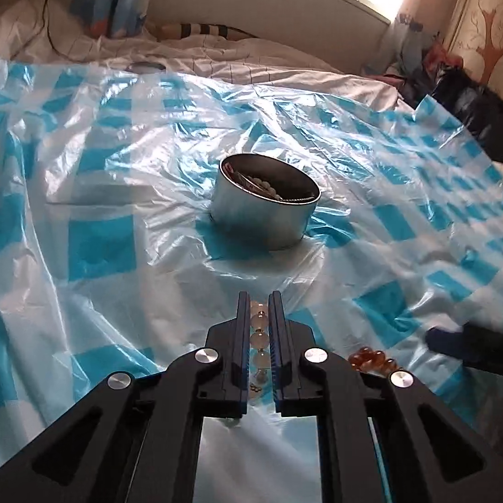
[INFO] the metal tin est. width: 90 millimetres
[INFO] farther from lens, the metal tin or the blue-checked plastic sheet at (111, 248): the metal tin
